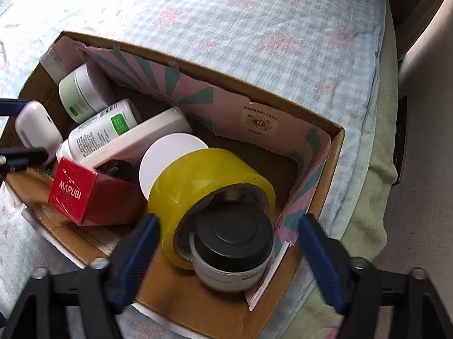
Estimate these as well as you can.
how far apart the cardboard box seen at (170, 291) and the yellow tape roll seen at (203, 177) ~9 cm
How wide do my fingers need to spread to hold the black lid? 5 cm or so.
